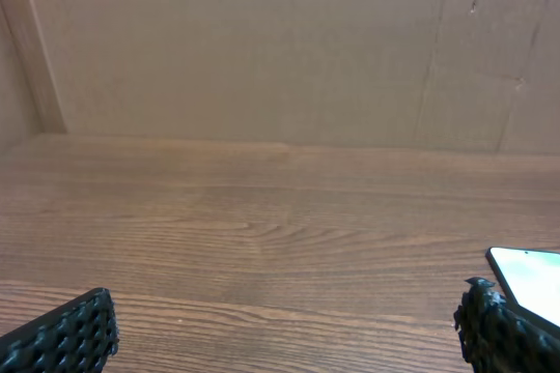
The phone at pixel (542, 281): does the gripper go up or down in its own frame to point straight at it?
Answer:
The gripper should go down.
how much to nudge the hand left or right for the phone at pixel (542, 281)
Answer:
24.7 centimeters to the right or so.
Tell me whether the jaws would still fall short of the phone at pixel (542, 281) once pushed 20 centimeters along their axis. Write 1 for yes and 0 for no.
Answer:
0
